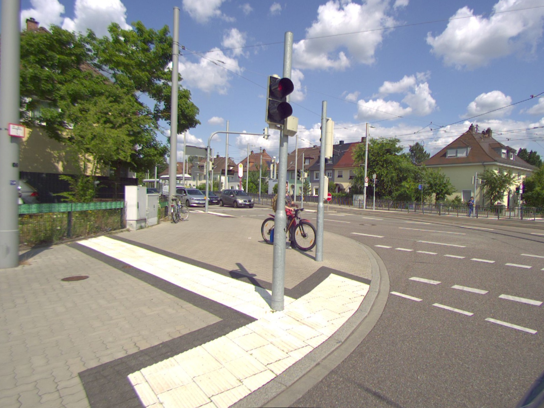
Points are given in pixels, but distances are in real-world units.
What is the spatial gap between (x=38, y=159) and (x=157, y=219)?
30.7ft

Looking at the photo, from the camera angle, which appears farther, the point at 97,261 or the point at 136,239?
the point at 136,239

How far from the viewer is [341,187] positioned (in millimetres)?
57552

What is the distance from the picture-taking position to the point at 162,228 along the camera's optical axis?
11.6 metres

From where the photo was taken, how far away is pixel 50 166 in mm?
18130

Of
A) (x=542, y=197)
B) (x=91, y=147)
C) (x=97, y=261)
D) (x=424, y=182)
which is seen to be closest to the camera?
(x=97, y=261)

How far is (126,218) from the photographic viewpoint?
11152 millimetres

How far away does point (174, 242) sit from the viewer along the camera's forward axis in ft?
29.3

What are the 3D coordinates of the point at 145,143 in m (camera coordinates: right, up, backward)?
(-5.95, 2.76, -16.16)

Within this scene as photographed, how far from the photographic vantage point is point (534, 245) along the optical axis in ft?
32.2

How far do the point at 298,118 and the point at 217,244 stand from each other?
5.55m

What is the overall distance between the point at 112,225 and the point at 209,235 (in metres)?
2.98

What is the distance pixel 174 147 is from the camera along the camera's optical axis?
14808 millimetres

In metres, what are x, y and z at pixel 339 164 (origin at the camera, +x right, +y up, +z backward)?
(11.93, 6.64, -58.52)

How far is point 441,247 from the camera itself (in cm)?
967

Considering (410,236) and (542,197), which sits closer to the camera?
(410,236)

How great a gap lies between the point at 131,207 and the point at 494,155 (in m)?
42.8

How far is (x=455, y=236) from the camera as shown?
39.5 feet

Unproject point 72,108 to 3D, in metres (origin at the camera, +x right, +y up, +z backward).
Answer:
(-6.16, 2.85, -10.70)

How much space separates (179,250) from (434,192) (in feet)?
150

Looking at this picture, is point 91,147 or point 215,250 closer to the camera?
point 215,250

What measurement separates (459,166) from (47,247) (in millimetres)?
46683

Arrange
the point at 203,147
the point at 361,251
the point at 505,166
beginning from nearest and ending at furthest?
the point at 361,251
the point at 203,147
the point at 505,166
